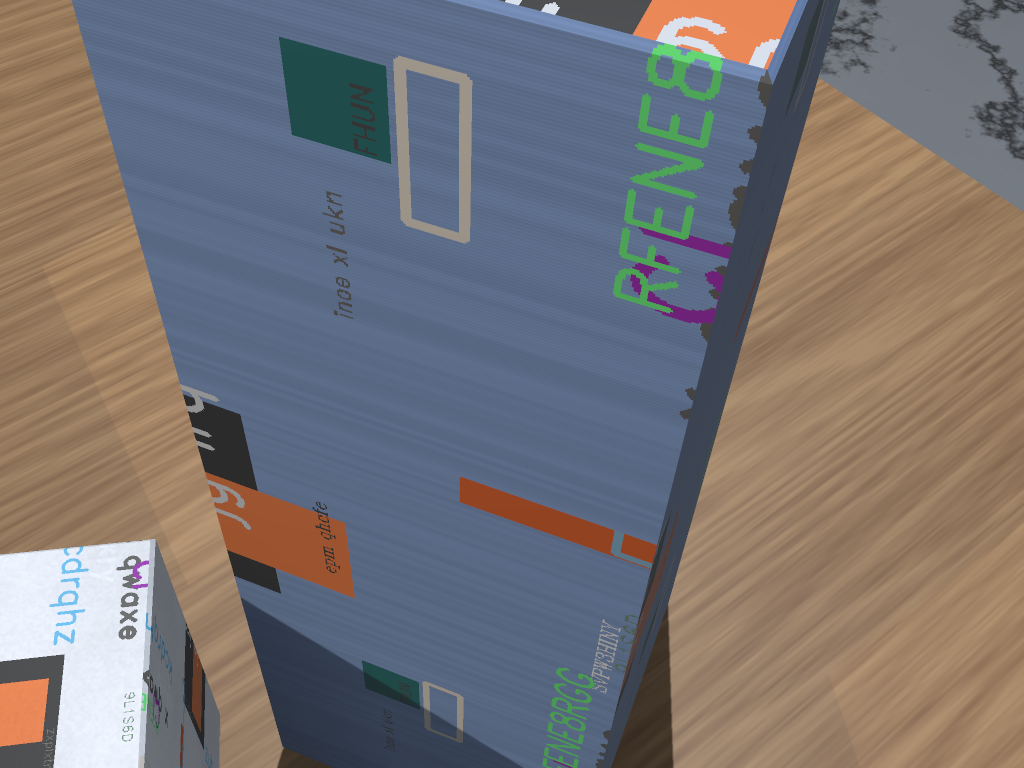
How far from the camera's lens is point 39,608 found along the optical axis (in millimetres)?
209

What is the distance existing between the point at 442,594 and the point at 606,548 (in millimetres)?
39

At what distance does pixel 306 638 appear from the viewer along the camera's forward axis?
0.223 m

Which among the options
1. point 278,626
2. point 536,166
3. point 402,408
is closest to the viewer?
point 536,166

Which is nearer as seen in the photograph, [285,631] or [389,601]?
[389,601]

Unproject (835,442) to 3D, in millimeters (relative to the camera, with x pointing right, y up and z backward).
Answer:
(93, -17, -339)

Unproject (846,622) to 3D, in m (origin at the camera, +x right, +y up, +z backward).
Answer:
(0.085, -0.061, -0.302)

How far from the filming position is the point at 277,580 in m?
0.209

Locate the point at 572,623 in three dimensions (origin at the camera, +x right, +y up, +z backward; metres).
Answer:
(0.009, -0.037, -0.180)

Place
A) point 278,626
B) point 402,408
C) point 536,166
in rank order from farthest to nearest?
point 278,626
point 402,408
point 536,166

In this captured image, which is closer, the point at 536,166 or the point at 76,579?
the point at 536,166

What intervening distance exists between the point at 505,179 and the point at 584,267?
1.3 centimetres

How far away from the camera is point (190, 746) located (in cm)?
23.6

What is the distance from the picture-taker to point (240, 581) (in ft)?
0.707

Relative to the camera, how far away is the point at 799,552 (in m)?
0.315

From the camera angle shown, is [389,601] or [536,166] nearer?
[536,166]

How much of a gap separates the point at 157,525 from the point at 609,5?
0.242m

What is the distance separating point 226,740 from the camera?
0.276 meters

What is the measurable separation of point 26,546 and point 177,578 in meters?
0.041

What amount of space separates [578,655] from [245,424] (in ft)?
0.208

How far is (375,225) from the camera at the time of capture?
0.430 ft

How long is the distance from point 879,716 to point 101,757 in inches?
7.21

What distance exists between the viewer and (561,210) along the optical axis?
11.9 centimetres
